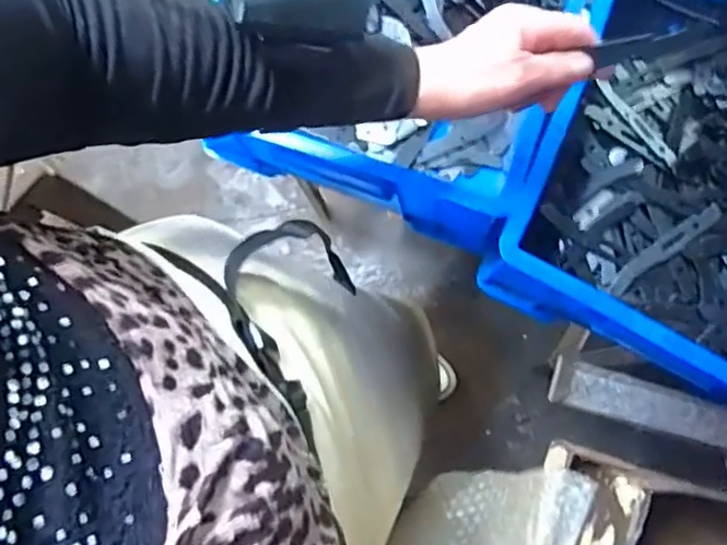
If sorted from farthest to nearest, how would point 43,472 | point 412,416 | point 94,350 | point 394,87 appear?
point 412,416
point 394,87
point 94,350
point 43,472

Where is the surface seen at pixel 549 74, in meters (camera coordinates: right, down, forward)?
(0.118, -0.126, 0.400)

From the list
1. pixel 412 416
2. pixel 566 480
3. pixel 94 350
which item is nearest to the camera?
pixel 94 350

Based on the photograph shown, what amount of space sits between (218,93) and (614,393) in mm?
398

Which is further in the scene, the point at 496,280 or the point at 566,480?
the point at 496,280

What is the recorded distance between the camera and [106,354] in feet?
0.681

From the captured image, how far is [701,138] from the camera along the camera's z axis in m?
0.577

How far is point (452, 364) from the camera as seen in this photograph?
1259 millimetres

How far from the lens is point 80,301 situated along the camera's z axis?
21.9cm

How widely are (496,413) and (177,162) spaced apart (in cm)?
77.7

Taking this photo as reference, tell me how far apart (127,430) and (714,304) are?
523 mm

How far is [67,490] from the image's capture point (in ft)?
0.594

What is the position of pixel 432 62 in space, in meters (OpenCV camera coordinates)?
(0.043, -0.129, 0.394)

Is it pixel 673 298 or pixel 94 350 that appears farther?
pixel 673 298

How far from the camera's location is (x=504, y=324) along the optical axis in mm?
1232

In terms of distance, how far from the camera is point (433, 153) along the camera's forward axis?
634 millimetres

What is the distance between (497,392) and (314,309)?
83.4cm

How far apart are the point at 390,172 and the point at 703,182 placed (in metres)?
0.293

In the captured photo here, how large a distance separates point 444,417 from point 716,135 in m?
0.801

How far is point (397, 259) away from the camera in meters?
1.285

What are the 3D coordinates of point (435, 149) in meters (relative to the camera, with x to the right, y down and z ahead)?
(0.072, -0.121, 0.633)

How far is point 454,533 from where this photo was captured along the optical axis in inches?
23.56

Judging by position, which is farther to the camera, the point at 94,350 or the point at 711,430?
the point at 711,430
